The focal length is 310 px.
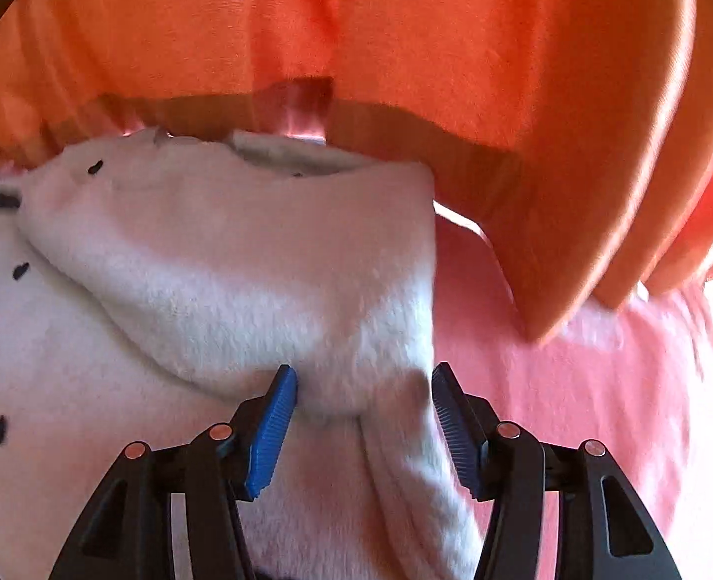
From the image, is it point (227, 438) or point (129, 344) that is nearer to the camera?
point (227, 438)

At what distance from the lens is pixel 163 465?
6.3 centimetres

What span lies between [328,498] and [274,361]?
0.208 ft

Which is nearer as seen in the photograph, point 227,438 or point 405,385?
point 227,438

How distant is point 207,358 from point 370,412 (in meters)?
0.076

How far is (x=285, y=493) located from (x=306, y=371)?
0.055 metres

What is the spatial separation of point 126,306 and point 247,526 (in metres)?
0.120

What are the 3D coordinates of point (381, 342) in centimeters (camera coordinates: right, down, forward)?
(1.0, 2.1, 12.5)

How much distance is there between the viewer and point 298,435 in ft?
0.403

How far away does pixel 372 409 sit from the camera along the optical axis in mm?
121

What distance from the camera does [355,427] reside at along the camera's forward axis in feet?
0.413

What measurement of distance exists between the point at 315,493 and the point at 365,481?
0.022m

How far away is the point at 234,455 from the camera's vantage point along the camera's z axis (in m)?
0.068

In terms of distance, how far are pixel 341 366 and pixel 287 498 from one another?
0.063m

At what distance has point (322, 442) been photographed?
4.77 inches

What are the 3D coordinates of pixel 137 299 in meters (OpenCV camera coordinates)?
(-0.110, 0.004, 0.125)

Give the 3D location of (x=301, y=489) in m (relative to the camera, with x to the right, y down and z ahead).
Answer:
(-0.023, 0.083, 0.108)

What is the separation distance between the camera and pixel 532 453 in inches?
2.41

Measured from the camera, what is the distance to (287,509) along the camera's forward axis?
4.00 inches

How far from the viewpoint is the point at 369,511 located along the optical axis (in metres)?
0.103
